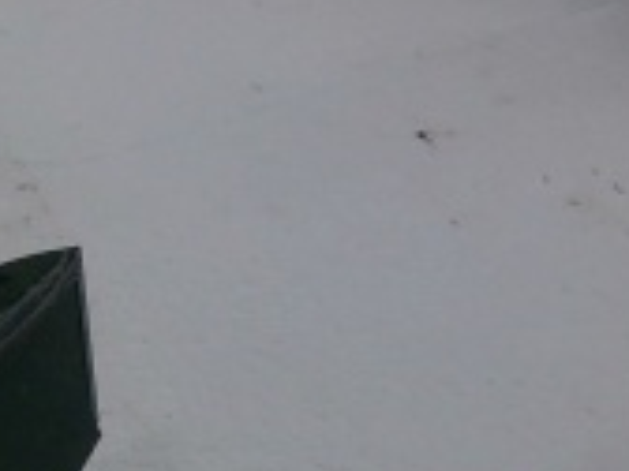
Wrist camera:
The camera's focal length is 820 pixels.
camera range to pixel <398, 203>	22.6 centimeters
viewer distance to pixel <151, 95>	26.9 centimeters
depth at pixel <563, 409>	16.8 centimeters
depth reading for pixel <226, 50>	29.9 centimeters
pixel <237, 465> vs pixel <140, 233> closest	Pixel <237, 465>
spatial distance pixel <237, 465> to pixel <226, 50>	18.5 centimeters
